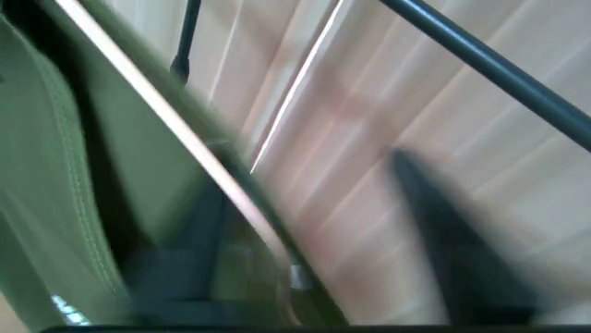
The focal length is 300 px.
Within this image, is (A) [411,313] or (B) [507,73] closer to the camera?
(B) [507,73]

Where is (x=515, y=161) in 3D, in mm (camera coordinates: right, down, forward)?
(358, -12, 481)

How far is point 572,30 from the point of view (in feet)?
1.232

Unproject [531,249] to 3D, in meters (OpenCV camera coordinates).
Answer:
(0.425, 0.144, 0.533)

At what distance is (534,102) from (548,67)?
226 mm

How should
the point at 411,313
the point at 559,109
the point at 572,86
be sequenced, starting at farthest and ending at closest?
the point at 411,313, the point at 572,86, the point at 559,109

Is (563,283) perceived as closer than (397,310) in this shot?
Yes

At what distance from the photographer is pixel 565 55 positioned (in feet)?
1.279

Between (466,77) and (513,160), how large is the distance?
6.15 inches

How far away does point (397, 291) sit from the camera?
75.9 cm

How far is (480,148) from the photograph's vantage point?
0.502 metres

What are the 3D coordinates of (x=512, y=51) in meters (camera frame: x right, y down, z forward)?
(0.308, -0.166, 0.419)

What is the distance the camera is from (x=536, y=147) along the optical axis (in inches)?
17.93

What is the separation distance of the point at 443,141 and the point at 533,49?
0.181 meters

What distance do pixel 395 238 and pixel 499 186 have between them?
256 mm

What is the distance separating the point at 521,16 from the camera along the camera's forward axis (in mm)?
392

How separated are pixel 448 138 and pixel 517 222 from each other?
0.192m

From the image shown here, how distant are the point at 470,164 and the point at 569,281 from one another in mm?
276

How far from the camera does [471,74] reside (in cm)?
46.1

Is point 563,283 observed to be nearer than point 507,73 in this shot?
No

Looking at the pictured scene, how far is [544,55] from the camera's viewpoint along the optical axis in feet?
1.319

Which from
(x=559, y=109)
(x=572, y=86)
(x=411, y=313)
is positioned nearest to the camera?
(x=559, y=109)

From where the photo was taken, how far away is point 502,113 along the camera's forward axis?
0.462 metres
